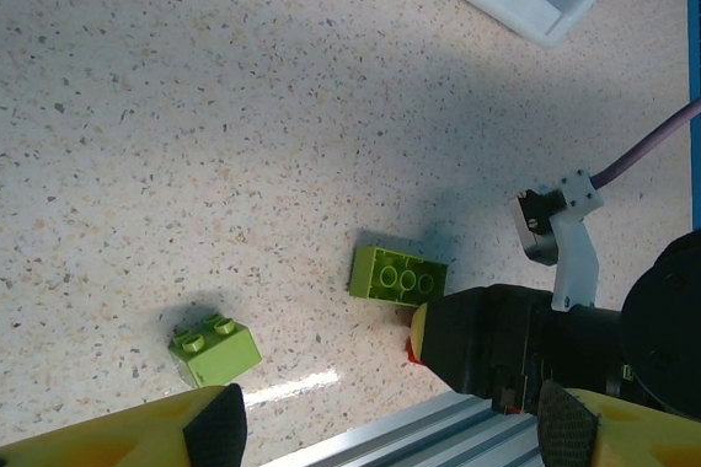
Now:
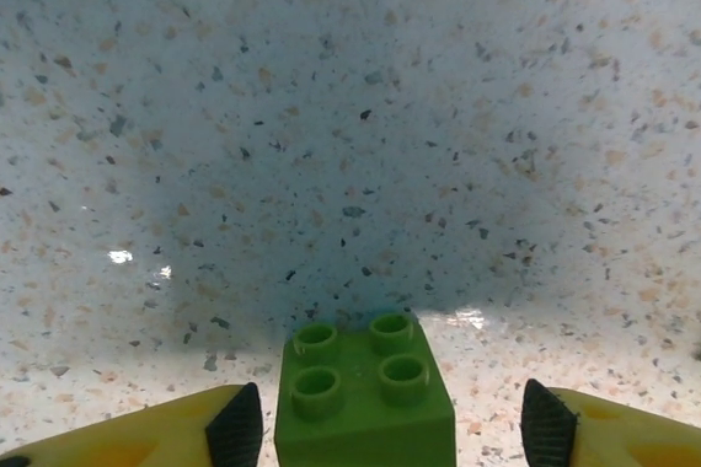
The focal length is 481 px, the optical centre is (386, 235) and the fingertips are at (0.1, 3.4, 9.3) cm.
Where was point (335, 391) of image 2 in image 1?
[202, 337]
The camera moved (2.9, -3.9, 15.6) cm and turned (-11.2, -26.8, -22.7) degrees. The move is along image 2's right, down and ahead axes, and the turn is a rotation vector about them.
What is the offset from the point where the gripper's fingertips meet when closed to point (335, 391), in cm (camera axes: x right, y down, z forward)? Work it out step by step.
Match in image 1: (202, 337)
Lens distortion: small
With the camera's turn undone = (202, 337) rotated by (11.2, 26.8, 22.7) degrees = (427, 209)
Disparity in y = 209 - 391 = -182 px
Pixels from centre = 209 - 235 = -26 px
Depth = (focal length · move down - pixels from centre · move ahead) / disparity = (481 · (-3.9) - (-26) · 15.6) / (-182) = (-1875.9 - (-405.6)) / (-182) = -1470.3 / (-182) = 8.1 cm
Right of the camera = (x - centre x) · depth / focal length = (335 - 386) · 8.1 / 481 = -0.9 cm
Down from the camera = (y - centre y) · depth / focal length = (391 - 235) · 8.1 / 481 = 2.6 cm
From the fingertips = (right, down, depth) - fingertips = (-0.9, 2.6, 8.1) - (0.1, 3.4, 9.3) = (-1.0, -0.8, -1.2) cm
Would the fingertips close on that exact spot? maybe
